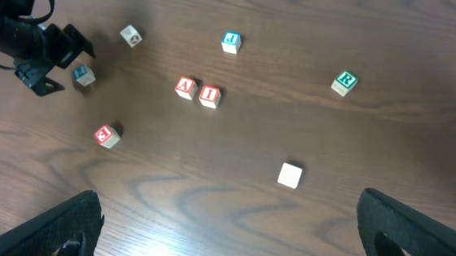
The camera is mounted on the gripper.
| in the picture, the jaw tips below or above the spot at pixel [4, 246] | above |
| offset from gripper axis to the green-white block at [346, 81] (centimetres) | right 21, down 7 |
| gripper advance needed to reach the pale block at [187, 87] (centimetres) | 41 |
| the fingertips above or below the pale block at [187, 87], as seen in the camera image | below |
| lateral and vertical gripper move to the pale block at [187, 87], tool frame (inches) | left 3, down 4 |
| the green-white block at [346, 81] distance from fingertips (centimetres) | 44 |
